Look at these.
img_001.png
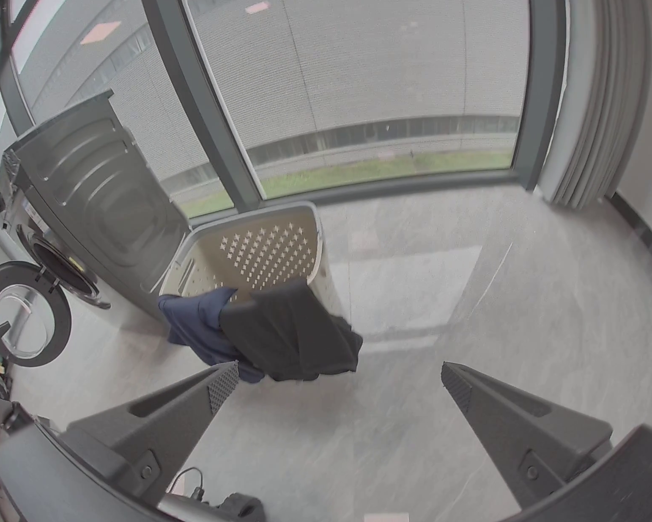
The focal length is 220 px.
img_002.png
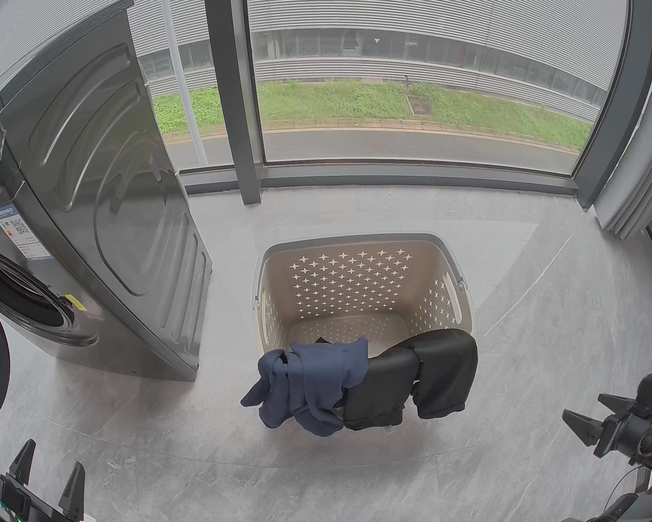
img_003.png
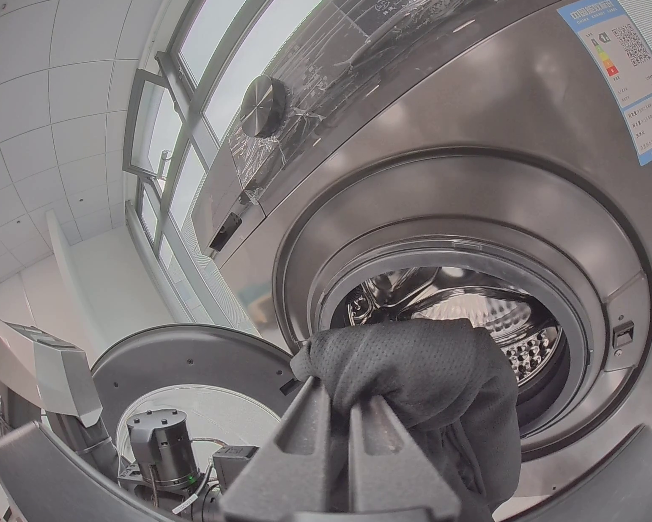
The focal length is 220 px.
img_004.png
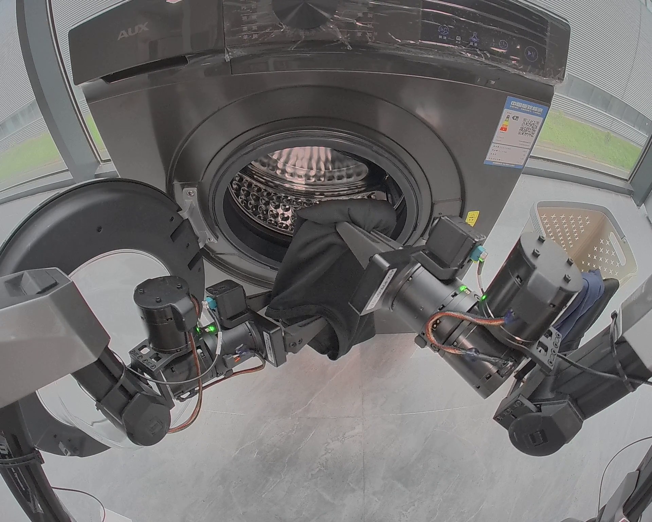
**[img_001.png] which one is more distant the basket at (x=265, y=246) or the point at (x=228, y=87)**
the point at (x=228, y=87)

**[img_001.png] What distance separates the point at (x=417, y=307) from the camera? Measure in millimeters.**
approximately 644 mm

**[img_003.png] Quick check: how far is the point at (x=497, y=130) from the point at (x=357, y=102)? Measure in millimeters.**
approximately 98 mm

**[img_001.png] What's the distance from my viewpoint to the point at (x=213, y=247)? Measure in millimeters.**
approximately 593 mm

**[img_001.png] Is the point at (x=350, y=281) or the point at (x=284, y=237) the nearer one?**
the point at (x=284, y=237)

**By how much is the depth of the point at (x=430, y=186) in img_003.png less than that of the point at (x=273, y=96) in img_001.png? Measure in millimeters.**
638 mm

